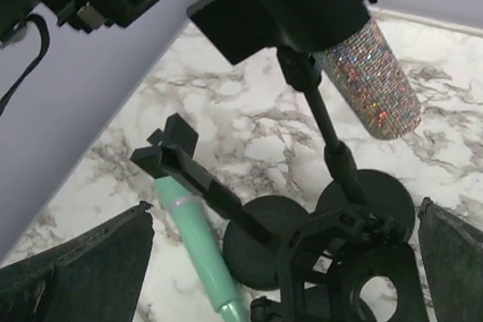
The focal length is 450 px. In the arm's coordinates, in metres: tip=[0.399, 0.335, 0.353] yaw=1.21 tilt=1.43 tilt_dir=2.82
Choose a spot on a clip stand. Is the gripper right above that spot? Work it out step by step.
Clip stand: pixel (247, 268)
Spot straight below the gripper: (360, 315)
Offset right in the picture ≈ -0.146 m
Offset up in the picture ≈ 0.095 m
Picture right, in the arm's axes = (cos(yaw), sin(yaw)) = (cos(1.21), sin(1.21)) = (0.353, 0.936)
Picture up, in the arm's axes = (-sin(yaw), cos(yaw)) = (-0.936, 0.353)
Move = offset right × picture right + offset up × picture up = -0.146 × (0.353, 0.936) + 0.095 × (-0.936, 0.353) = (-0.140, -0.103) m
Target = tip + move = (0.399, 0.335) + (-0.140, -0.103) = (0.259, 0.232) m
Length of the move = √((-0.140)² + (-0.103)²) = 0.174 m
Lined up (within 0.02 m)? 0.174 ≥ 0.02, so no
